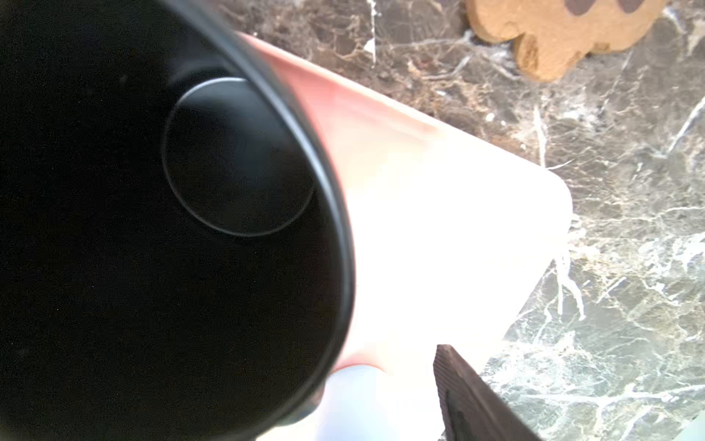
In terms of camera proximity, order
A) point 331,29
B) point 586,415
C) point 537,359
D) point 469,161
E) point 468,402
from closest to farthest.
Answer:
point 468,402
point 331,29
point 469,161
point 537,359
point 586,415

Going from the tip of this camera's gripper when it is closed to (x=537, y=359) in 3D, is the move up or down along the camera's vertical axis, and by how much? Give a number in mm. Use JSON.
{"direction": "down", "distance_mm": 63}

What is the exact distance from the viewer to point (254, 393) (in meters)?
0.066

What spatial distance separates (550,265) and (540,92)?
0.113 meters

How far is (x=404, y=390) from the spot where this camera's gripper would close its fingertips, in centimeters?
13.5

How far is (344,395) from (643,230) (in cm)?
23.9

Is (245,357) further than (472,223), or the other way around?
(472,223)

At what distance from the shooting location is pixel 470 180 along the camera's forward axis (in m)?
0.142

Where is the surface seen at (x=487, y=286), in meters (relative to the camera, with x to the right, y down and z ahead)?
(0.093, 0.044, 0.171)

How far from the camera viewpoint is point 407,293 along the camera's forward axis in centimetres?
16.4

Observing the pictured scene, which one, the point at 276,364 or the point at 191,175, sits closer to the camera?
the point at 276,364

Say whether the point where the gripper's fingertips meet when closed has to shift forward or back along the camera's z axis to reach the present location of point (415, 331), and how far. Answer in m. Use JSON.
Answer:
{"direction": "forward", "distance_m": 0.082}

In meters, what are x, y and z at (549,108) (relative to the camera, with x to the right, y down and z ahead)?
(0.111, -0.058, 0.138)

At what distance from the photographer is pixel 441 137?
126mm

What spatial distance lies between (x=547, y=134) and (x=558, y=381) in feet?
0.715

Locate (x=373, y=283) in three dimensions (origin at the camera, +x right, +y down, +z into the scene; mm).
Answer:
(13, 39, 157)

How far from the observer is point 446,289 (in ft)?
0.548

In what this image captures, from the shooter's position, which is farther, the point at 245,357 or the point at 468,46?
the point at 468,46

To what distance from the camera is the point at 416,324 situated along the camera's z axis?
17.4 centimetres

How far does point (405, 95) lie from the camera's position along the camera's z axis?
0.411ft

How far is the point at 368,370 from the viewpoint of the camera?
176mm

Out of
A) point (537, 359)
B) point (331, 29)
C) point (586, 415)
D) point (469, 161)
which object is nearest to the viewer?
point (331, 29)

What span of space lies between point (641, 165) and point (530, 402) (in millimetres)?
210

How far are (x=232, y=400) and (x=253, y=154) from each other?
0.094m

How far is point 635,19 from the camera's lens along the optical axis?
4.82 inches

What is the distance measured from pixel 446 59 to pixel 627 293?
232 millimetres

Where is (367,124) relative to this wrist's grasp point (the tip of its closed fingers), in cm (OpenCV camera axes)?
(0.9, -9.5, 2.9)
